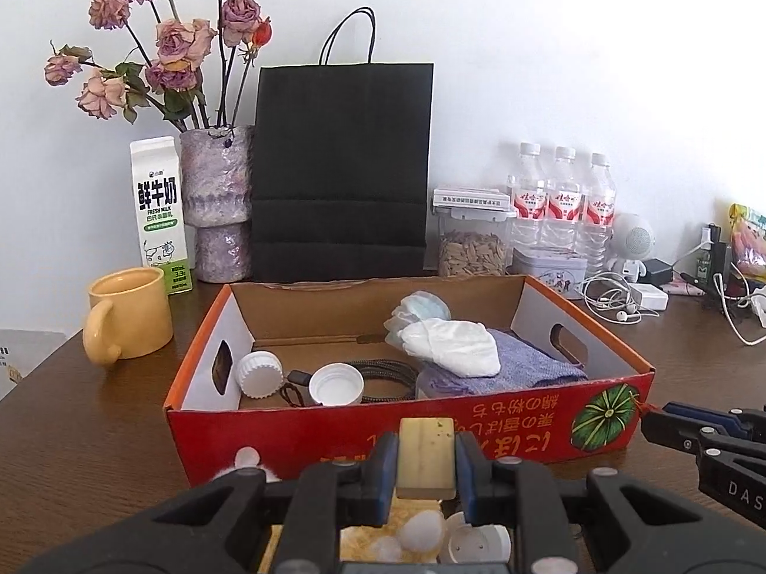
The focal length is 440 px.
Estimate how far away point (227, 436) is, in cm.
22.6
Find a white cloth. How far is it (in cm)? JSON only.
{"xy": [464, 349], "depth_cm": 33.0}
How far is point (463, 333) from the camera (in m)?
0.364
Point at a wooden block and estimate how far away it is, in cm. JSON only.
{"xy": [425, 450], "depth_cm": 13.4}
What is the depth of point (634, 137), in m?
0.662
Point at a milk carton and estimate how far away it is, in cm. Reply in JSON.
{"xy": [157, 179], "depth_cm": 49.9}
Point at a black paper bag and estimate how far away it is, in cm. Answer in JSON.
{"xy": [343, 134], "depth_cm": 55.1}
